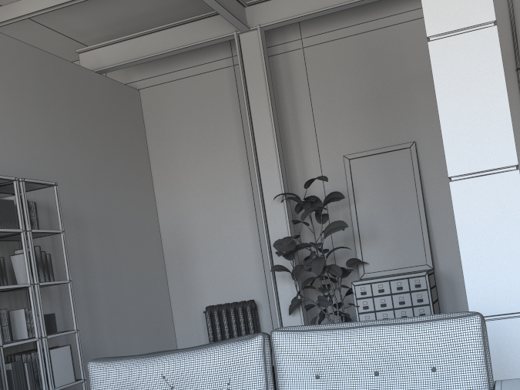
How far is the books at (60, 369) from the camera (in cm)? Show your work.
Endpoints: (59, 346), (64, 385)
True span ≈ 31.4 cm
Apparent span = √((64 − 59)² + (385 − 346)²) = 39 px
Focal length ≈ 680 px
Depth = focal length × true span ÷ apparent span = 680 × 31.4 ÷ 39 = 547.5 cm
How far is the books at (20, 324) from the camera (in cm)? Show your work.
Endpoints: (19, 309), (24, 339)
True span ≈ 24.9 cm
Apparent span = √((24 − 19)² + (339 − 309)²) = 30 px
Depth = focal length × true span ÷ apparent span = 680 × 24.9 ÷ 30 = 564.4 cm
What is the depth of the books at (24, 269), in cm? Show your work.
Endpoints: (20, 249), (28, 283)
True span ≈ 27.9 cm
Apparent span = √((28 − 20)² + (283 − 249)²) = 35 px
Depth = focal length × true span ÷ apparent span = 680 × 27.9 ÷ 35 = 542.1 cm
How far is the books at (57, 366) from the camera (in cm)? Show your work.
Endpoints: (58, 346), (63, 385)
True span ≈ 31.9 cm
Apparent span = √((63 − 58)² + (385 − 346)²) = 39 px
Depth = focal length × true span ÷ apparent span = 680 × 31.9 ÷ 39 = 556.2 cm
